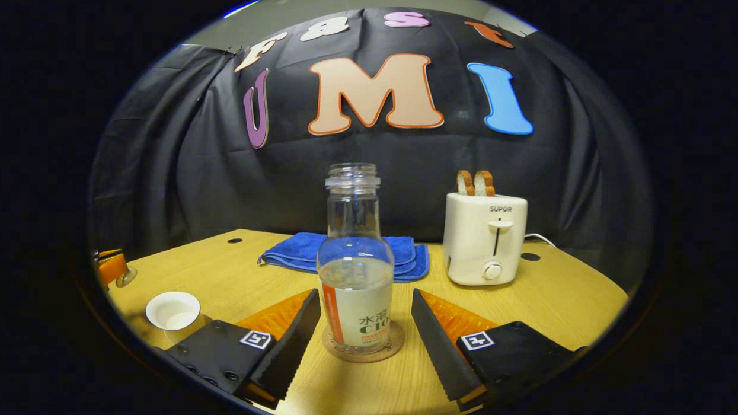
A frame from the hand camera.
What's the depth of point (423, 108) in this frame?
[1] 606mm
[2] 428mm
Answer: 2
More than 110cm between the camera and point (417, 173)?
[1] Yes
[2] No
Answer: 2
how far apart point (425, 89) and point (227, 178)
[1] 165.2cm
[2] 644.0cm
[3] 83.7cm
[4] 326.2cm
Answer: 3
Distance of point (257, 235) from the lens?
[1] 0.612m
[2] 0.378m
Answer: 1
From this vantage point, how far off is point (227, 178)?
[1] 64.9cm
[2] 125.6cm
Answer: 1
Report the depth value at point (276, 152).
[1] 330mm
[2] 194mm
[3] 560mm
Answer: 3
